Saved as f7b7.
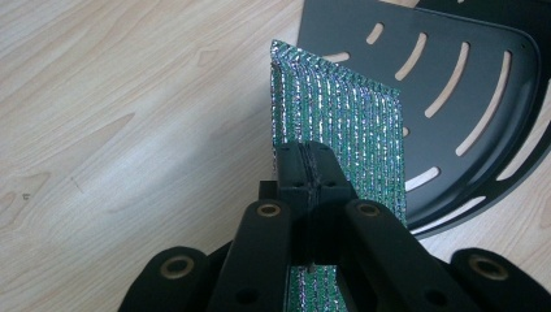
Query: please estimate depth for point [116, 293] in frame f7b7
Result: Roughly 7.5 inches from the viewpoint.
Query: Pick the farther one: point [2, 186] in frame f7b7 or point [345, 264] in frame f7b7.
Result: I'd go with point [2, 186] in frame f7b7.
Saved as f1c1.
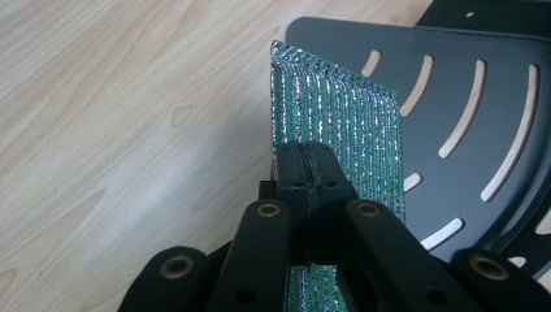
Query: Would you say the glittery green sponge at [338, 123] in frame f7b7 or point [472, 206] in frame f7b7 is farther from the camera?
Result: Point [472, 206] in frame f7b7.
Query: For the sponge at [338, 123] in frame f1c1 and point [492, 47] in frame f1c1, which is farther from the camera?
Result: Point [492, 47] in frame f1c1, by depth.
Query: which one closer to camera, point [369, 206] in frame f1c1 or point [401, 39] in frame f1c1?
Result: Pretty sure it's point [369, 206] in frame f1c1.
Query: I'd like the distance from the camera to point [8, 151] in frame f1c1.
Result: The depth is 7.8 inches.
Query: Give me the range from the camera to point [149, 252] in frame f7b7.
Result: About 7.8 inches from the camera.
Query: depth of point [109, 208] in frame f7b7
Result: Around 7.9 inches.
